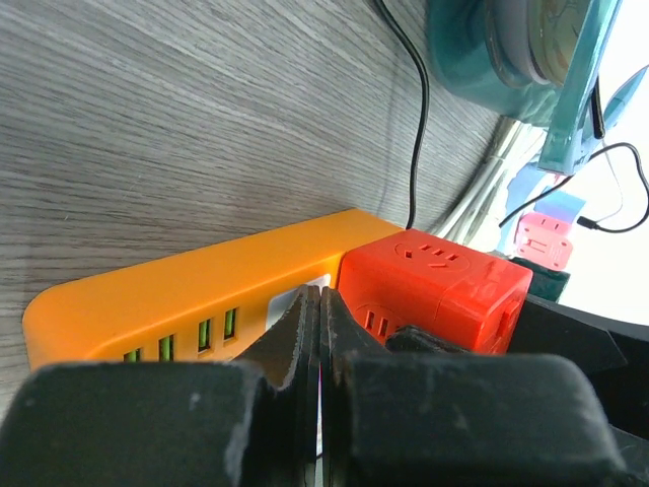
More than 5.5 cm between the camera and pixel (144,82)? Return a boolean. true
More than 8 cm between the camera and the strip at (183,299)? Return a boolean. true
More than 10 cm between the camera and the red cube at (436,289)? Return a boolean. true
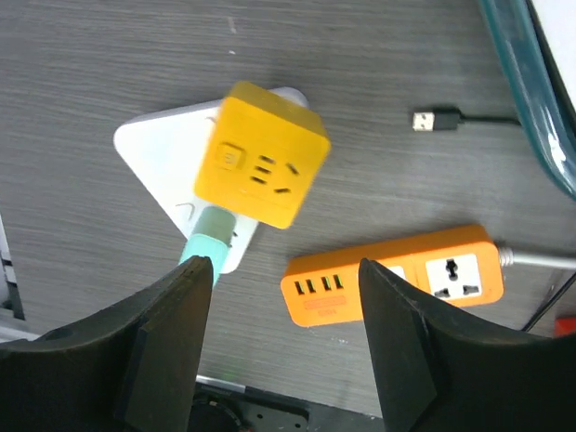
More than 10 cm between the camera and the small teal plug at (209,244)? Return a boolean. true
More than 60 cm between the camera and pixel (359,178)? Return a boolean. false
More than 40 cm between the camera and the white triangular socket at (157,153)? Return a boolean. false
